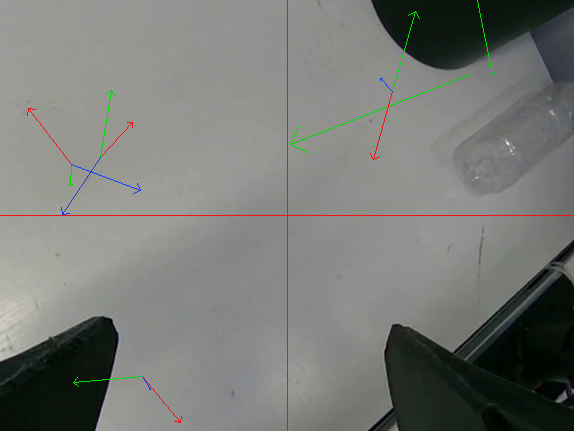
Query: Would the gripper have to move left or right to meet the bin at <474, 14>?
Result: right
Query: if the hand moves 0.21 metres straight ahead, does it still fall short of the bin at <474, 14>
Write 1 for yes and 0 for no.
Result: 1
